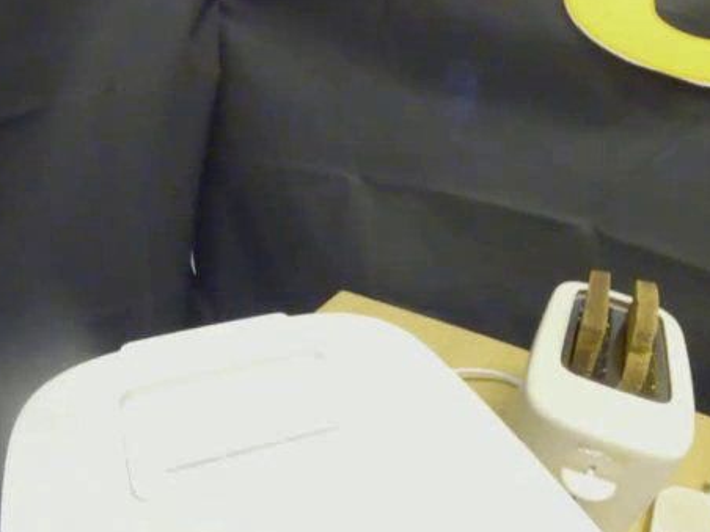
**Less than 58 centimetres between the lens and the toaster located at [608, 399]? (yes/no)**
yes

**quick q: the spot at [641, 196] farther from cam than the white rice cooker located at [300, 490]? (yes/no)**
yes

**in the picture how much farther away the spot at [179, 123] is than the spot at [435, 94]**
about 12.0 centimetres

**Which has the larger depth value, the spot at [566, 187] or the spot at [82, 526]?**
the spot at [566, 187]

**Can you see whether the spot at [630, 98] or the spot at [107, 135] is farther from the camera?**
the spot at [107, 135]

**Taking depth into account, what's the distance between the toaster located at [608, 399] and the white rice cooker located at [300, 490]?**
about 22.8 centimetres

